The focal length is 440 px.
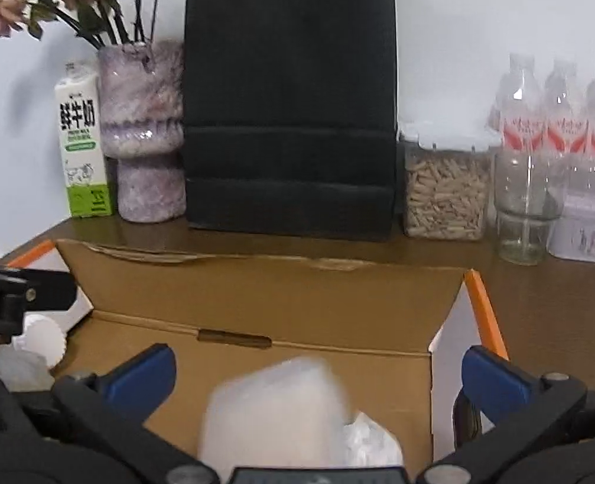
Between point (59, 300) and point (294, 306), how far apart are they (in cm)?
16.4

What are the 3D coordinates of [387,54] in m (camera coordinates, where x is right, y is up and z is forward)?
(0.093, 0.196, 0.425)

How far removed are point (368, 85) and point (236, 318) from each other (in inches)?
11.14

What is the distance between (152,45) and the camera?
0.488m

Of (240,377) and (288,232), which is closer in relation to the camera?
(240,377)

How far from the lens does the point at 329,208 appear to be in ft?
1.652

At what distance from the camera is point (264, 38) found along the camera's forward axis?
1.512 feet

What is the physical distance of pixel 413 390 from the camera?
0.871 feet

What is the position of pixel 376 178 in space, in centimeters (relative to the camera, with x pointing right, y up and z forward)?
(8.7, 7.0, 48.0)

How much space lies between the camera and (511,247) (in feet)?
1.453

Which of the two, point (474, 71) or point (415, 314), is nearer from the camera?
point (415, 314)

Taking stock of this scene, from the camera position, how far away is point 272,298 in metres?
0.306

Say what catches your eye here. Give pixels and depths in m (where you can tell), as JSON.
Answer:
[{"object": "frosted plastic container", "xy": [276, 415]}, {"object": "open cardboard box", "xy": [261, 290], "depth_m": 0.306}]

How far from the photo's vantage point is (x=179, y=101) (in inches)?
21.33

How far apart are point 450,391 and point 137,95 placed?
18.98 inches

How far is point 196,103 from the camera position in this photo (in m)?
0.506

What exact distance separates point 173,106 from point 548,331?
493 mm

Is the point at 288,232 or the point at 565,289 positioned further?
the point at 288,232
